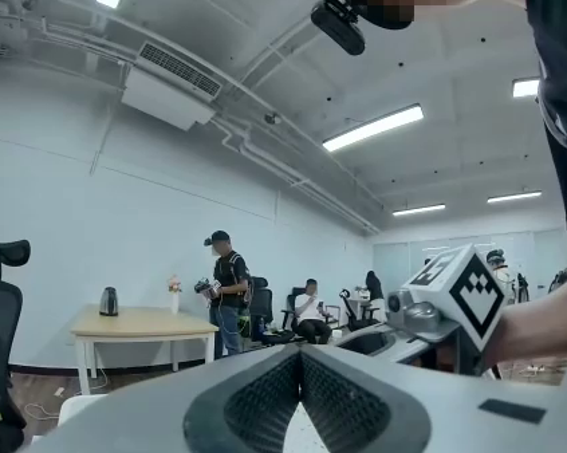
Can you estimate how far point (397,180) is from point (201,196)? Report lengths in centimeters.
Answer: Just about 440.4cm.
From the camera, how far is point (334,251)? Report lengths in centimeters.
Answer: Close to 464.4cm.
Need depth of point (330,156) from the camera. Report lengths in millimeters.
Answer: It's about 2866mm away.
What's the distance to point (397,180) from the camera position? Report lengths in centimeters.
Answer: I'd estimate 454.5cm.
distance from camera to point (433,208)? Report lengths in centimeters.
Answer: Its depth is about 393.1cm.
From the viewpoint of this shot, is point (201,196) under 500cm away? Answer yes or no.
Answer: yes
